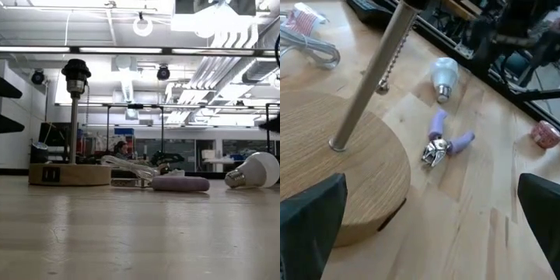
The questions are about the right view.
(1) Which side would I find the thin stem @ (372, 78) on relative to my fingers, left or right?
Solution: Left.
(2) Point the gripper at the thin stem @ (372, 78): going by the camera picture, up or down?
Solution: Up.
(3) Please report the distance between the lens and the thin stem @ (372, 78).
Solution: Approx. 16.8 cm.
